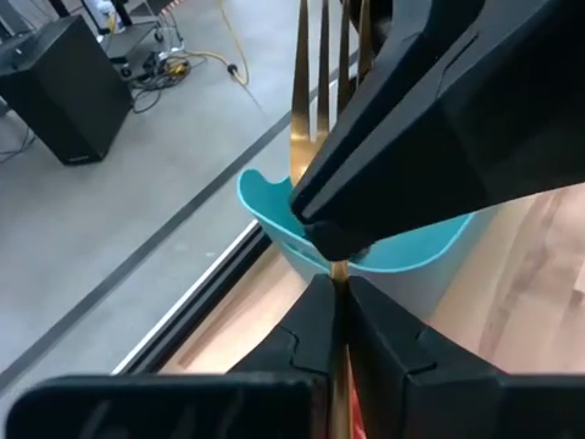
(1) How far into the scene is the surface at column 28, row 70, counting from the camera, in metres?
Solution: Roughly 1.834 m from the viewpoint.
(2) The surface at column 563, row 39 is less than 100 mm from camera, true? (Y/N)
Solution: Y
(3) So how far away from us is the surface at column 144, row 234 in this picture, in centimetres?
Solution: 177.8 cm or so.
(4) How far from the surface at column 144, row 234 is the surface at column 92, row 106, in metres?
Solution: The distance is about 0.929 m.
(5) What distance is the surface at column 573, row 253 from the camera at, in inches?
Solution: Estimated at 13.6 in.
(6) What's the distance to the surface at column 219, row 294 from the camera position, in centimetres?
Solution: Around 40.5 cm.
